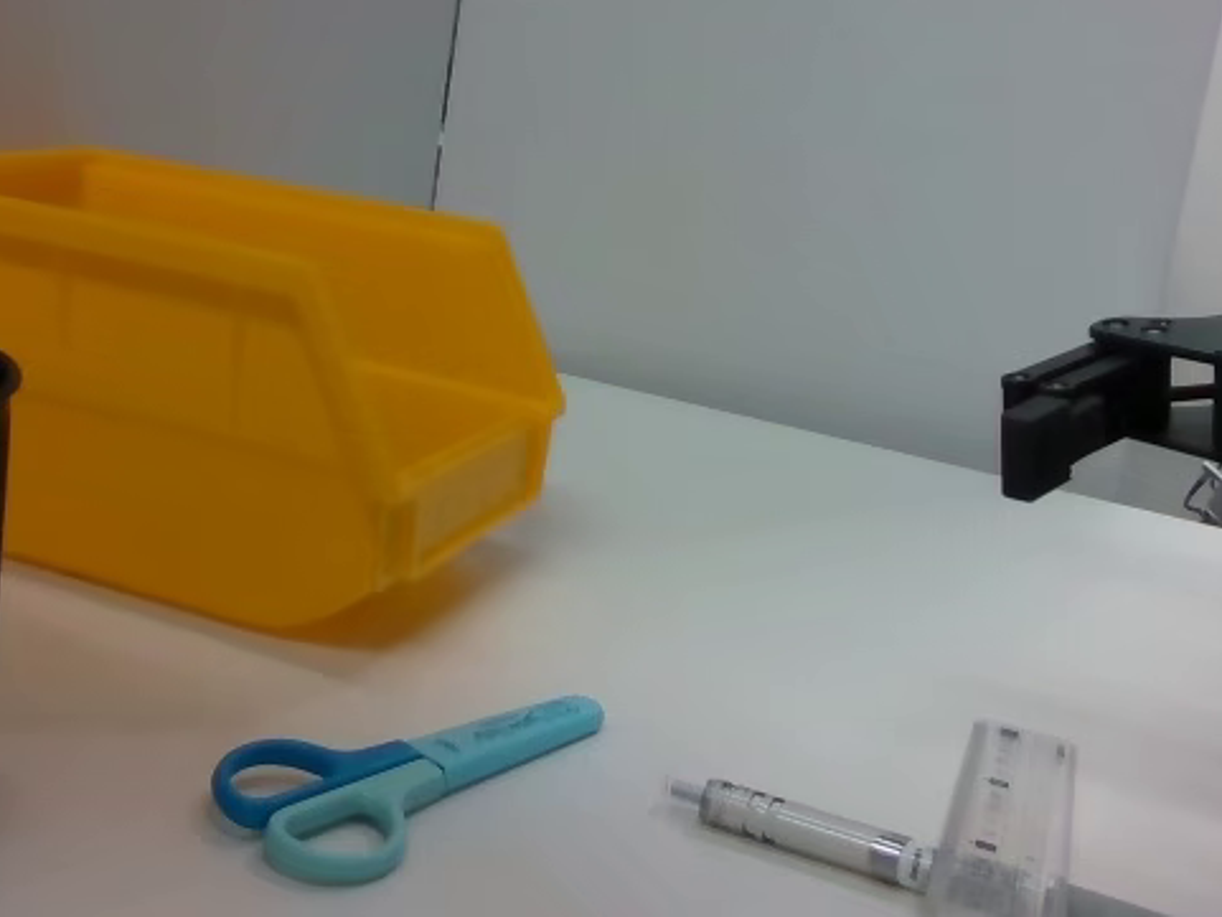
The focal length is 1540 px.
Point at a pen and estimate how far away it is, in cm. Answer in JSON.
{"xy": [806, 821], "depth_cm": 39.1}
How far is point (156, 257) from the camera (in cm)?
45.7
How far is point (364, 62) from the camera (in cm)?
81.9
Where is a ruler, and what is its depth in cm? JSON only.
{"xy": [997, 816], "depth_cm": 42.4}
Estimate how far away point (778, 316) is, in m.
0.855
